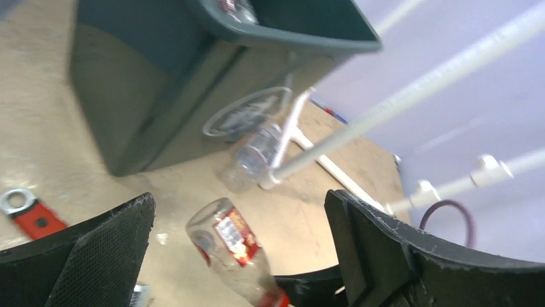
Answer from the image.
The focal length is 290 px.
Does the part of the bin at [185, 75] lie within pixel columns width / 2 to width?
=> No.
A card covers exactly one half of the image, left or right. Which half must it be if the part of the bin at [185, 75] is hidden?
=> Left.
